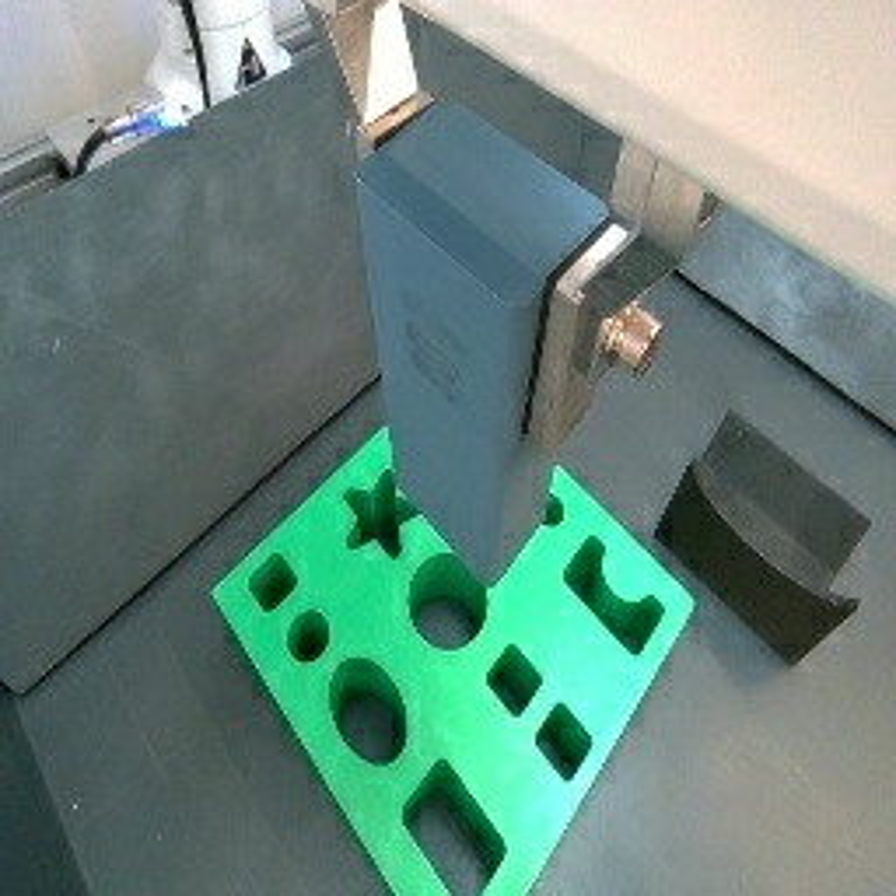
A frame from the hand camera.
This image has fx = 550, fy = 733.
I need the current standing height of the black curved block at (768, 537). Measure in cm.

6.6

